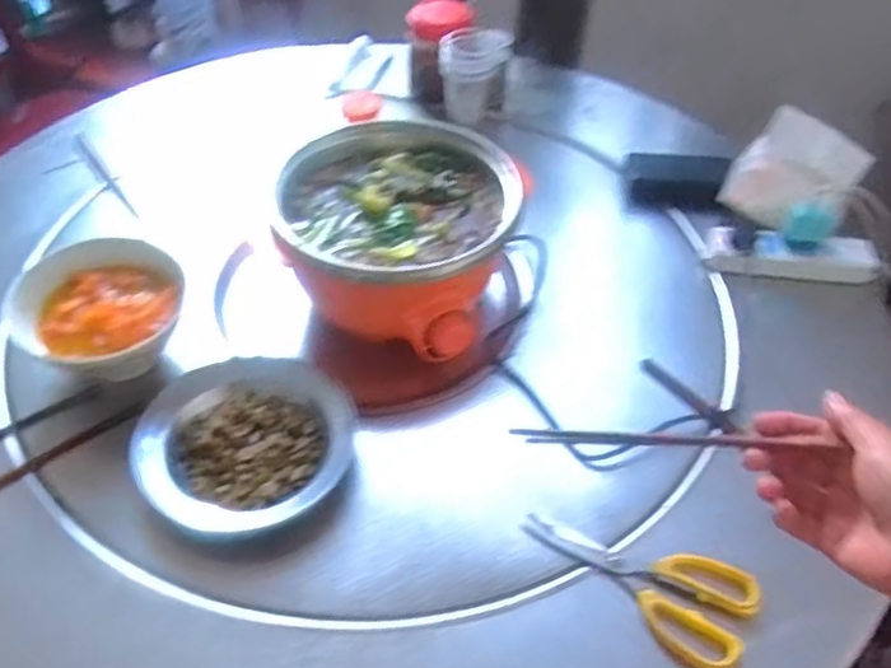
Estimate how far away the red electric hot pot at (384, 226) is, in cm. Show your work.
Opposite edges: (274, 183), (501, 263)
True size ~ 25.7 cm
Size in pixels = sqrt((501 - 274)**2 + (263 - 183)**2) = 241 px
Focal length ~ 760 px
Distance from the camera = focal length * true size / size in pixels = 760 * 25.7 / 241 = 81.0 cm
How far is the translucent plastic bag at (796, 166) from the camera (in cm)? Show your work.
Opposite edges: (829, 124), (758, 224)
True size ~ 14.1 cm
Size in pixels = sqrt((829 - 758)**2 + (224 - 124)**2) = 123 px
Distance from the camera = focal length * true size / size in pixels = 760 * 14.1 / 123 = 87.1 cm
